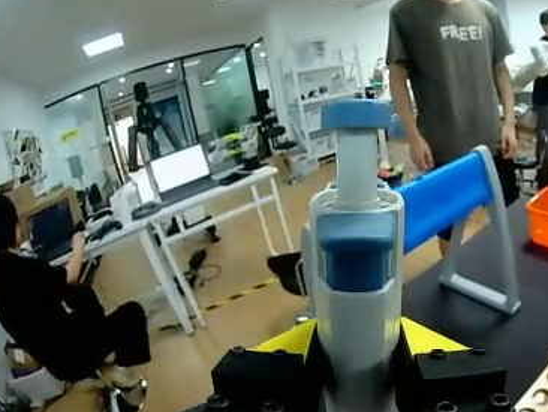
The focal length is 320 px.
Q1. Pick the farther one: pixel [405, 18] or the pipette at [355, 277].
A1. pixel [405, 18]

Q2. Pick the farther one: pixel [166, 288] or pixel [276, 87].
A2. pixel [276, 87]

Q3. Pick the farther one: pixel [312, 113] or pixel [306, 195].
A3. pixel [312, 113]

Q4. Pick the farther one: pixel [244, 87] or pixel [145, 222].
A4. pixel [244, 87]

Q5. Distance, pixel [145, 222] to the pipette at [355, 277]?
A5. 1.67 m

